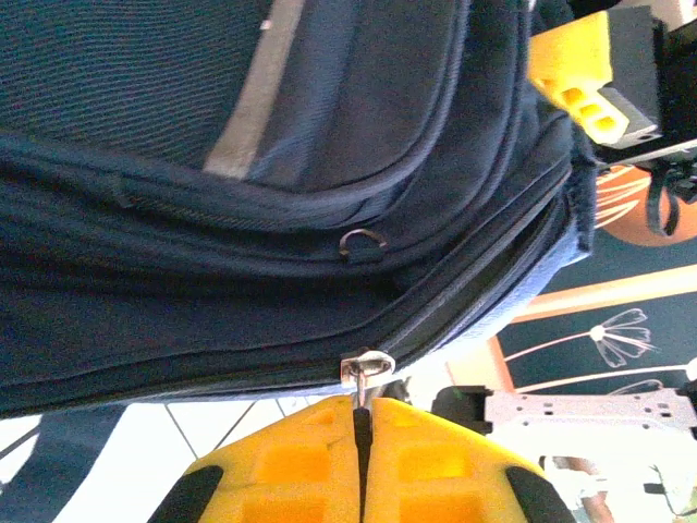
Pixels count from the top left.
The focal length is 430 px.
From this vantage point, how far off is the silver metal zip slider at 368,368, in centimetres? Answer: That's 10.8 centimetres.
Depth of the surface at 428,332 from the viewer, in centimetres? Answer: Its depth is about 12.3 centimetres.
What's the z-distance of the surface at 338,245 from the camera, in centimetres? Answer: I'd estimate 11.4 centimetres.
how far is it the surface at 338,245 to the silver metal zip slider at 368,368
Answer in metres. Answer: Estimated: 0.033 metres.
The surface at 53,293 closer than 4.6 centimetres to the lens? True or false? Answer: false
